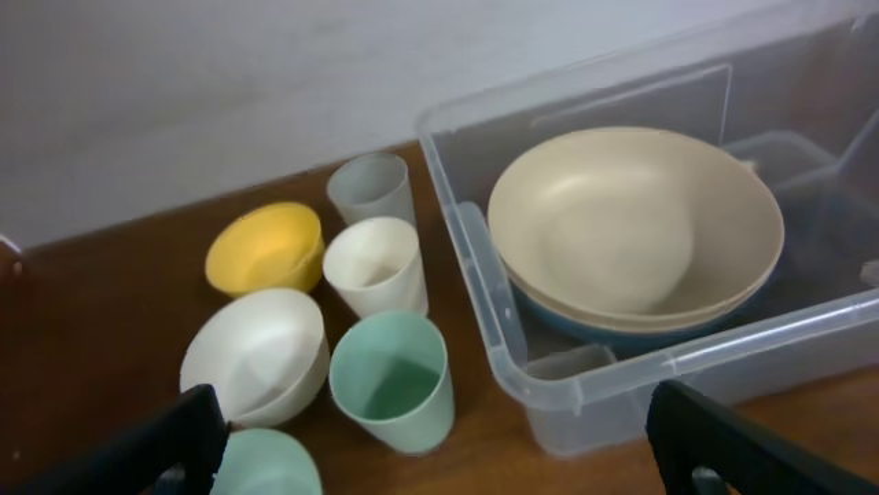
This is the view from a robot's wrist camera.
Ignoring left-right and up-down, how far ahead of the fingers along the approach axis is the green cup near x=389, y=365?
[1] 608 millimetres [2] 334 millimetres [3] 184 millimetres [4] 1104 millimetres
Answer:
3
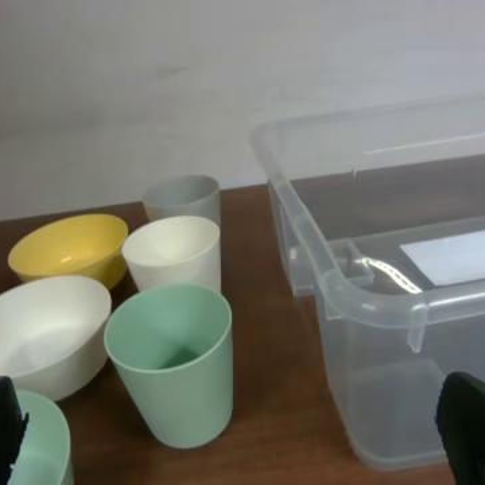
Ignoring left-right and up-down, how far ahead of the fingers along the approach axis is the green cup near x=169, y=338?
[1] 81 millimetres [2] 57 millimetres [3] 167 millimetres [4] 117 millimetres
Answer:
3
